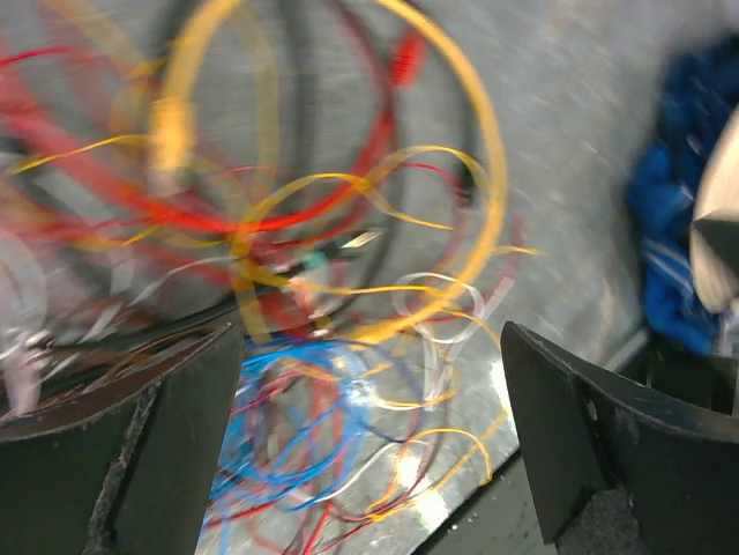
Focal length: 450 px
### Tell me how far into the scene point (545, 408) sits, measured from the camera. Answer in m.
0.110 m

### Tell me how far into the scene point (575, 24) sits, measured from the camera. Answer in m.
0.355 m

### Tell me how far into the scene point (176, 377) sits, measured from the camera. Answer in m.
0.100 m

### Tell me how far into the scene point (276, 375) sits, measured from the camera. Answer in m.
0.258 m

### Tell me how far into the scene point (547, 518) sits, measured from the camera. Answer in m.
0.109 m

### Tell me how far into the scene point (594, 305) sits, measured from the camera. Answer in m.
0.391 m

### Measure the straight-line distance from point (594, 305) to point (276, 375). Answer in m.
0.281 m

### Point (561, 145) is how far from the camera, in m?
0.358 m

